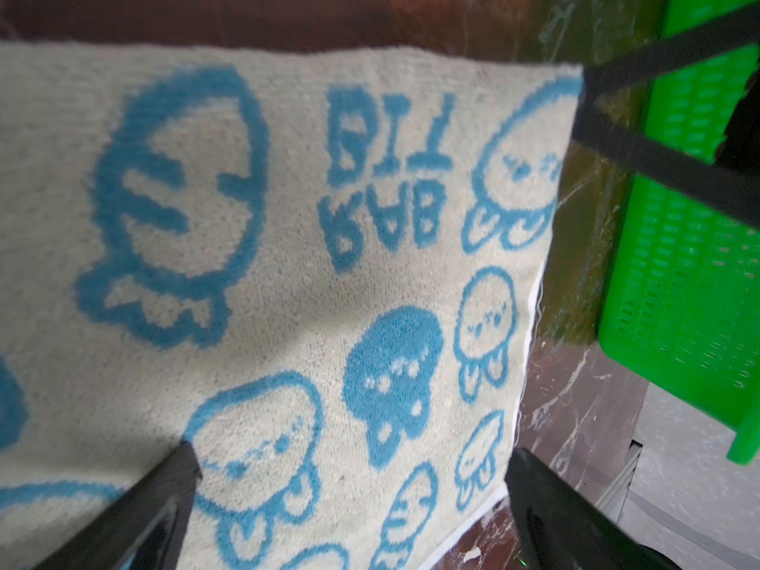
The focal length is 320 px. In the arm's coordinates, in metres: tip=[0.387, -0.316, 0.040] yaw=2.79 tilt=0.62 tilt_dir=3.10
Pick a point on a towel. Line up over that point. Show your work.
Towel: pixel (225, 250)
Where the gripper would land: (311, 424)
Error right in the picture ≈ -0.023 m
Error up in the picture ≈ 0.060 m
Picture right, in the arm's axes = (cos(yaw), sin(yaw)) = (cos(2.79), sin(2.79)) = (-0.939, 0.344)
Picture up, in the arm's axes = (-sin(yaw), cos(yaw)) = (-0.344, -0.939)
Move = error right × picture right + error up × picture up = -0.023 × (-0.939, 0.344) + 0.060 × (-0.344, -0.939) = (0.001, -0.064) m
New position = tip + move = (0.387, -0.316) + (0.001, -0.064) = (0.388, -0.380) m
Length of the move = √(0.001² + (-0.064)²) = 0.064 m
Lined up before the move (within 0.02 m)? 0.064 ≥ 0.02, so no
